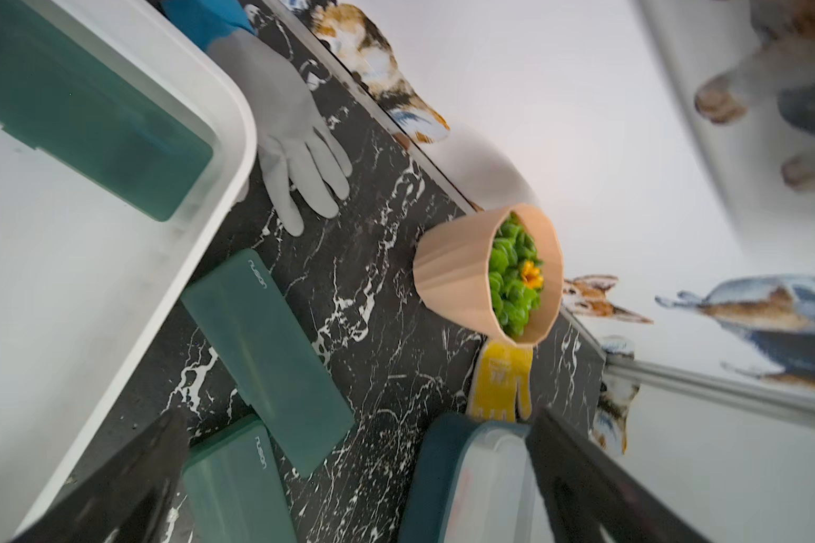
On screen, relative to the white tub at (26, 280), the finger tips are lower.
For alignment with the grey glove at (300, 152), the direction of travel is left.
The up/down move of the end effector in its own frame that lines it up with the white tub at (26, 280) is 5.1 cm down.
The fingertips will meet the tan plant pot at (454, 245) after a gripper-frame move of 9.8 cm right, 9.4 cm down and 26.0 cm forward.
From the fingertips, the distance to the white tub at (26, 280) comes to 27.1 cm.
